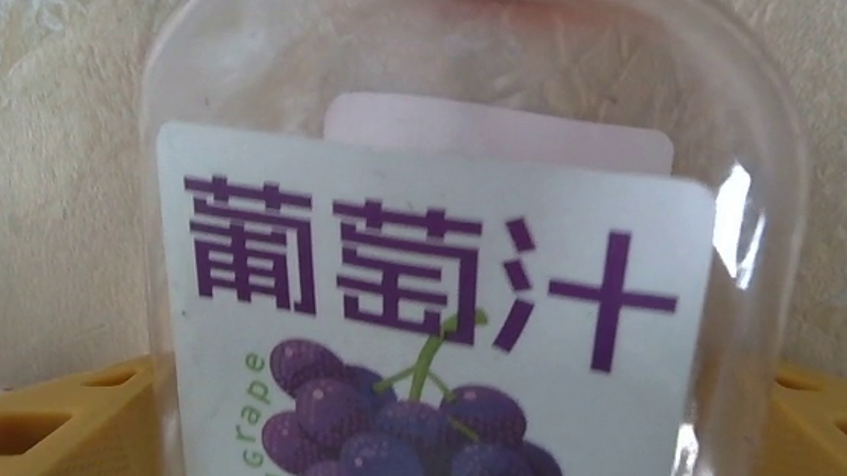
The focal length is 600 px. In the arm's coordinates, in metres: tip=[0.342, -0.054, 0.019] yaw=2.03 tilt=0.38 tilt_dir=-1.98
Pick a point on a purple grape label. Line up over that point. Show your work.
Purple grape label: at (450, 306)
Going straight down, the gripper lands at: (450, 379)
Offset right in the image ≈ 0.009 m
Offset up in the image ≈ 0.027 m
Image right, in the arm's axes = (cos(yaw), sin(yaw)) = (cos(2.03), sin(2.03)) = (-0.443, 0.896)
Image up, in the arm's axes = (-sin(yaw), cos(yaw)) = (-0.896, -0.443)
Move = offset right × image right + offset up × image up = 0.009 × (-0.443, 0.896) + 0.027 × (-0.896, -0.443) = (-0.028, -0.004) m
New position = tip + move = (0.342, -0.054) + (-0.028, -0.004) = (0.314, -0.058) m
Distance to move = √((-0.028)² + (-0.004)²) = 0.028 m
Lined up to begin with (within 0.02 m)? 0.028 ≥ 0.02, so no
